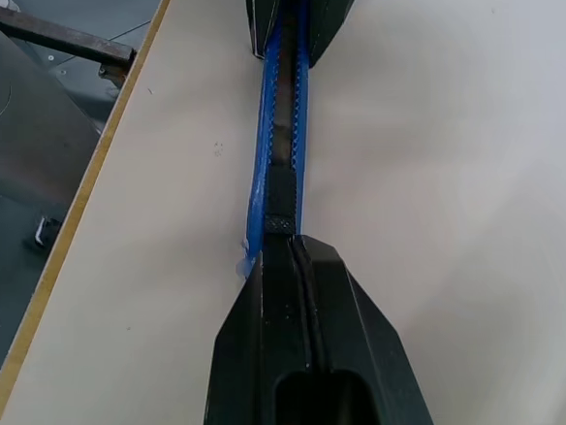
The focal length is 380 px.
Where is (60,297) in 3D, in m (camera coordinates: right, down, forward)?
(-0.059, 0.023, 0.100)

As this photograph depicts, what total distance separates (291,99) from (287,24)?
2.8 cm

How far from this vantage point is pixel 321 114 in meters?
0.125

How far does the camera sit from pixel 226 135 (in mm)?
122

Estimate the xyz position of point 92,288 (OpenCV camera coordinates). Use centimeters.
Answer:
(-5.2, 2.1, 10.2)

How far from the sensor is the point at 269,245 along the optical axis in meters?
0.085

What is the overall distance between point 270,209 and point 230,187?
0.079 feet

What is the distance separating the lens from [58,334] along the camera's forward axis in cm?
9.7

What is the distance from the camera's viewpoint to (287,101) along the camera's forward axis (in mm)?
120

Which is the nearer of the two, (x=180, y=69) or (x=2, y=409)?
(x=2, y=409)

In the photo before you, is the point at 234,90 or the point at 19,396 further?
the point at 234,90

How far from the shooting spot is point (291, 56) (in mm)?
125

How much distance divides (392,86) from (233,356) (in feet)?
0.378

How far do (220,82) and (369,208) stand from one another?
6.3 cm

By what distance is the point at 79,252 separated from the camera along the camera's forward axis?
104 mm

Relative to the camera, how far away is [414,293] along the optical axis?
119 mm

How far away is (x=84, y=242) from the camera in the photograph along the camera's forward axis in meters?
0.105

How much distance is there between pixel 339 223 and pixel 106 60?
69.4cm

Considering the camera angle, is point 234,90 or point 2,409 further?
point 234,90

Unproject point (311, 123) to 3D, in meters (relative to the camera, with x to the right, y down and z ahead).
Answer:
(0.009, -0.028, 0.123)
